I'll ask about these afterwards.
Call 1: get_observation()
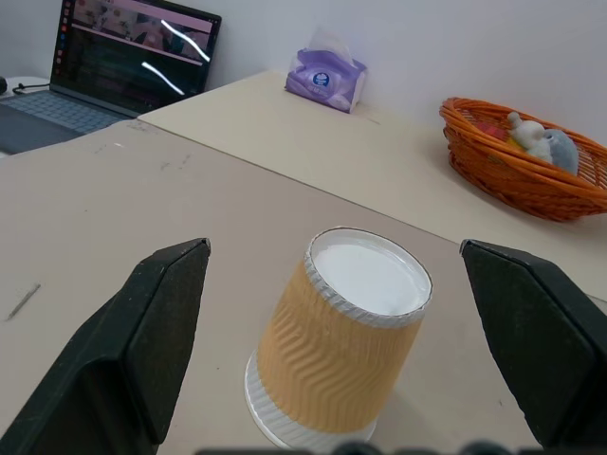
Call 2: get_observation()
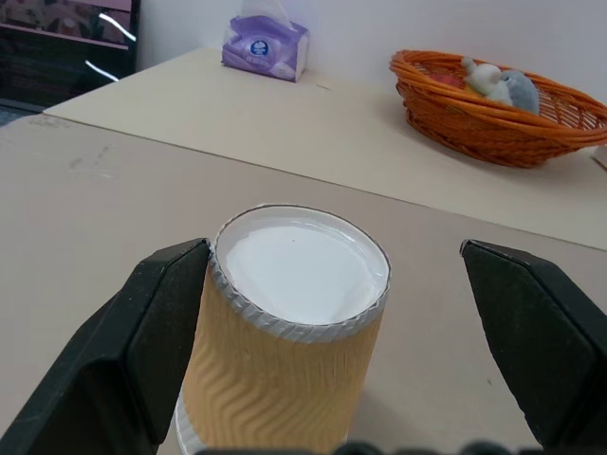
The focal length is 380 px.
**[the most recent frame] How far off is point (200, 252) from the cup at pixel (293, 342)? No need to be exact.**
~0.03m

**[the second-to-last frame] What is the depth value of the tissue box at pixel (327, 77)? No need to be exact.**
~0.62m

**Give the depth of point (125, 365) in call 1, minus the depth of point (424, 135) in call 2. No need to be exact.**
-0.43m

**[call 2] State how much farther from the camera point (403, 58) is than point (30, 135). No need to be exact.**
~0.21m

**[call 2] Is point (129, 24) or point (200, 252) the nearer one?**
point (200, 252)

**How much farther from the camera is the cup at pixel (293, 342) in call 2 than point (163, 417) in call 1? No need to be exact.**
0.02m

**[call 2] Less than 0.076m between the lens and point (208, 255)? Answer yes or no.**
no

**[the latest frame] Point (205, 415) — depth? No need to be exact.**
~0.12m

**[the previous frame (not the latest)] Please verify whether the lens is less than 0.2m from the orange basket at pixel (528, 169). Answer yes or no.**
no

